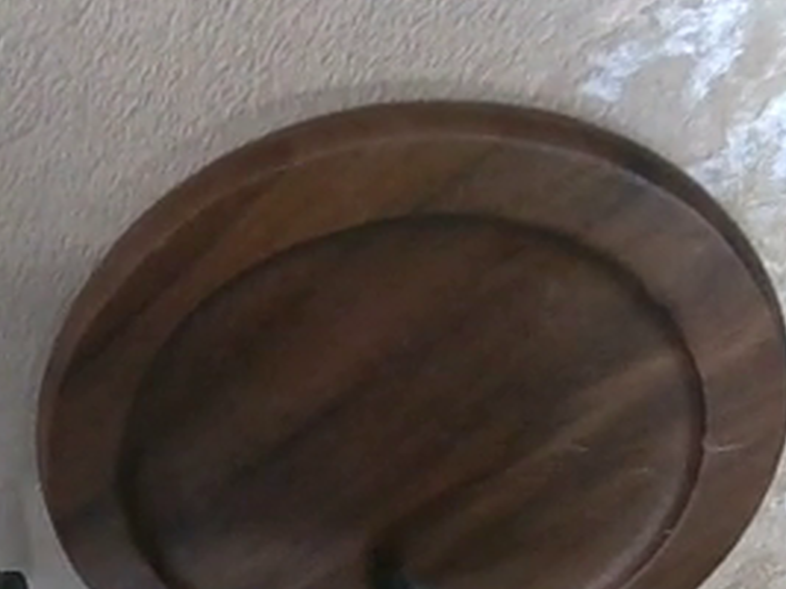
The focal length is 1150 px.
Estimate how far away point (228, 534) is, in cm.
14.4
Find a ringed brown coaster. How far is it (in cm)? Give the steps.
Pixel: (466, 346)
Endpoints: (41, 460), (785, 340)
Span in the image = √((785 - 41)² + (460 - 340)²) = 754 px
True span ≈ 8.6 cm
Distance = focal length × true span / span in the image = 1150 × 8.6 / 754 = 13.1 cm
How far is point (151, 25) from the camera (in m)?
0.112
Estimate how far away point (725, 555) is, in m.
0.147
